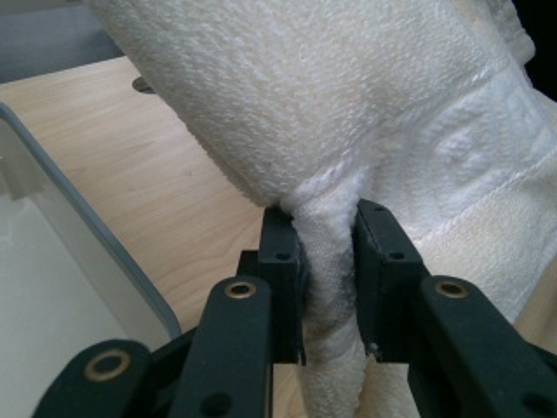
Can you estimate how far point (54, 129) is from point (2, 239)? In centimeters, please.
I'd say 14.7 centimeters.
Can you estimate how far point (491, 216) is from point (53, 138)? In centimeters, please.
I'd say 39.4 centimeters.
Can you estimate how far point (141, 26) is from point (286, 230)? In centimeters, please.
I'd say 5.5 centimeters.
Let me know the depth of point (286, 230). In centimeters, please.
It's roughly 9.0 centimeters from the lens.
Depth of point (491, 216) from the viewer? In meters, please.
Somewhere near 0.137 meters.
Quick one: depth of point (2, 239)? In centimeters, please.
It's roughly 28.6 centimeters from the lens.
